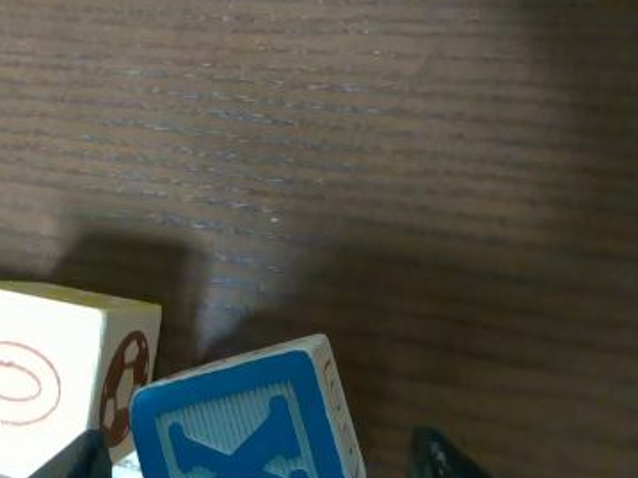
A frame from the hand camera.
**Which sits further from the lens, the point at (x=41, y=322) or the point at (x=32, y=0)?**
the point at (x=32, y=0)

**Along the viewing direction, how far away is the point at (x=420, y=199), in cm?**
11.5 centimeters

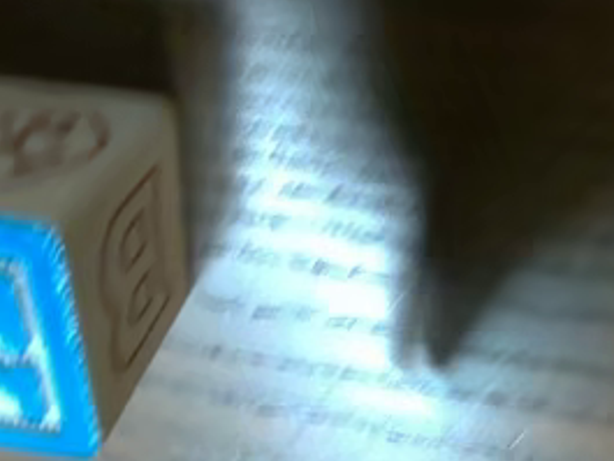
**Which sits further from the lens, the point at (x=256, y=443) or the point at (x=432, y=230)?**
the point at (x=256, y=443)

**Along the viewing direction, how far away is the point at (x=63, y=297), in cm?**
7.0 centimeters

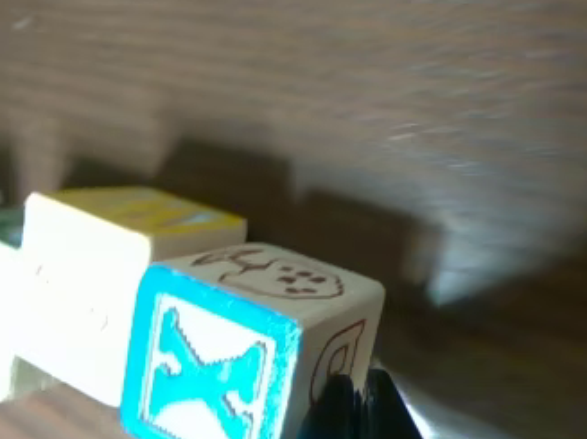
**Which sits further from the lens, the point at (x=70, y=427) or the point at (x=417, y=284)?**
the point at (x=70, y=427)

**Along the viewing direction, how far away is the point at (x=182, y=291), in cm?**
8.8 centimeters

